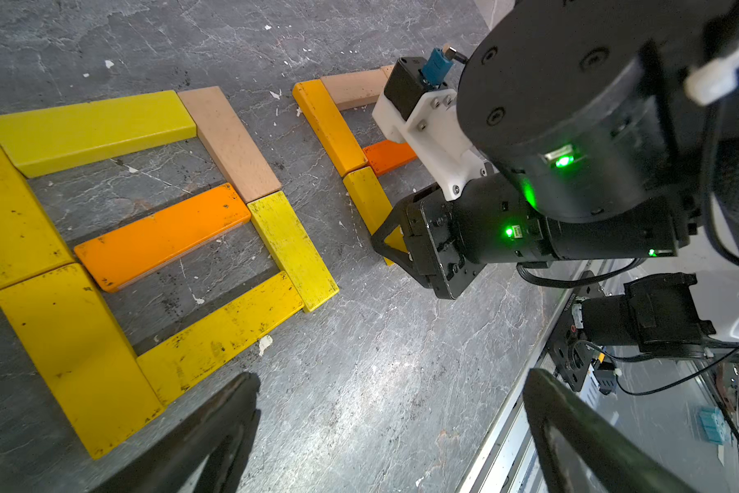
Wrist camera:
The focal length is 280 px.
Question: how far do I still have to push forward to be even with the yellow block seen at <83, 129>
[mm]
Answer: 112 mm

Question: how far do I still have to push forward to be even with the orange block seen at <129, 252>
[mm]
Answer: 77 mm

Question: how far do I still have to push forward to be even with the yellow bar seen at <176, 365>
[mm]
Answer: 47 mm

Question: how much do we translate the arm in the plane perpendicular to the gripper's axis to target the orange block seen at <129, 252>
[mm]
Answer: Left 154 mm and up 7 mm

Question: In which direction and by how much should the end effector translate sideways to align with the yellow bar seen at <176, 365>? [mm]
Answer: Left 123 mm

Question: How far laterally do the gripper fingers have to travel to be aligned with the yellow block seen at <83, 129>? [mm]
Answer: Left 186 mm

Question: In the wrist camera, up or down from the end effector centerline, how far is the yellow block seen at <83, 129>? [mm]
Answer: Up 67 mm

